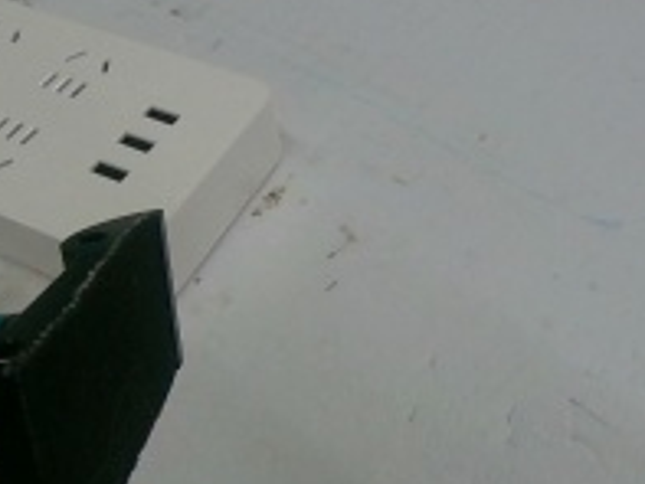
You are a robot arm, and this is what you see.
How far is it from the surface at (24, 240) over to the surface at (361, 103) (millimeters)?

About 135 millimeters apart.

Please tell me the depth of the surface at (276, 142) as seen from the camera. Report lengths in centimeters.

The depth is 26.1 centimeters.

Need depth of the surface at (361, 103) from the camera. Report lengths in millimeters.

About 289 millimeters.

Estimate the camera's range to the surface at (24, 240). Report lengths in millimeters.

Its depth is about 229 millimeters.

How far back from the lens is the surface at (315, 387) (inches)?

Looks like 8.3 inches.

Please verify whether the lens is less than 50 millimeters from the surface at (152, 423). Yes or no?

no

